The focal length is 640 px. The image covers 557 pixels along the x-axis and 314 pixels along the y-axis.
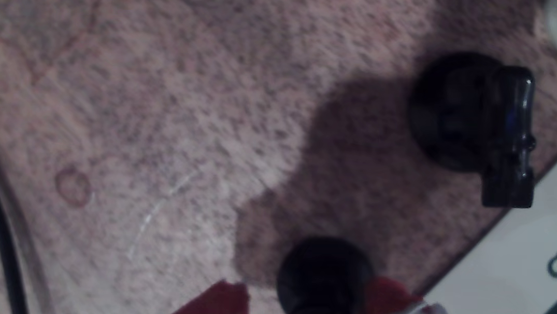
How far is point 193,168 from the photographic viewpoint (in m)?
0.121

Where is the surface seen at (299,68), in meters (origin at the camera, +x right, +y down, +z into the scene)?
(0.004, -0.016, 0.115)

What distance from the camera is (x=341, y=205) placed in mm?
119

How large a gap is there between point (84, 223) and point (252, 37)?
0.051 m

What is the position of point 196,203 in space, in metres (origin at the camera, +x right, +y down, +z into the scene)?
(-0.016, 0.009, 0.122)

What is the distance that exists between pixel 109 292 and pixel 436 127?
0.074 meters

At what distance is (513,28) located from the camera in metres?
0.109

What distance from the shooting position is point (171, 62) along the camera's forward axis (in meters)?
0.117

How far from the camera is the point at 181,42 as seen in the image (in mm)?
116

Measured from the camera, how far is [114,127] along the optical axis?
121 mm

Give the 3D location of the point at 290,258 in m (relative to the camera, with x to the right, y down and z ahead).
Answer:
(0.002, 0.019, 0.118)

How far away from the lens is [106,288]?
0.419 feet

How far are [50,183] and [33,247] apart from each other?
16 millimetres

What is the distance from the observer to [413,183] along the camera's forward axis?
11.6cm

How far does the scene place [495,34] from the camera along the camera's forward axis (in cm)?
11.0

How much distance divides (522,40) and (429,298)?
0.052m

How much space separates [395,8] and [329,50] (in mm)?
14
